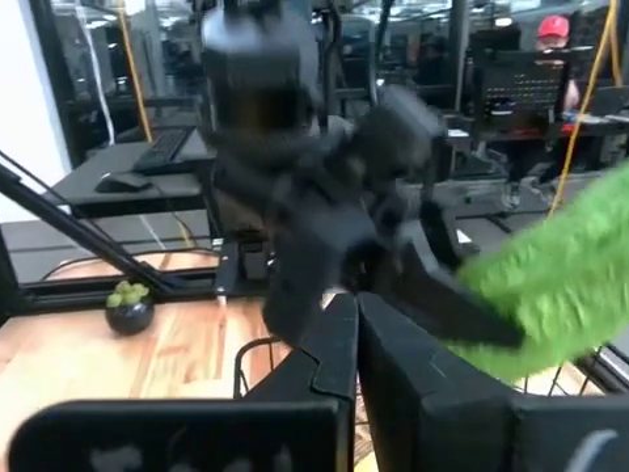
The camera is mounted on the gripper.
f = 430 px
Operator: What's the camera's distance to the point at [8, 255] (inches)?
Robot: 23.4 in
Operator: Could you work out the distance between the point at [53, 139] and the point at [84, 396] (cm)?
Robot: 341.1 cm
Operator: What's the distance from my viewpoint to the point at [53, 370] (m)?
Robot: 0.507 m
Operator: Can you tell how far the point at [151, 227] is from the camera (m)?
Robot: 0.988 m
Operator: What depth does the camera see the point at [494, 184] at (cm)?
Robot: 328.9 cm
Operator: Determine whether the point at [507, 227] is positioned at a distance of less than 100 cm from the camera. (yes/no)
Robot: no
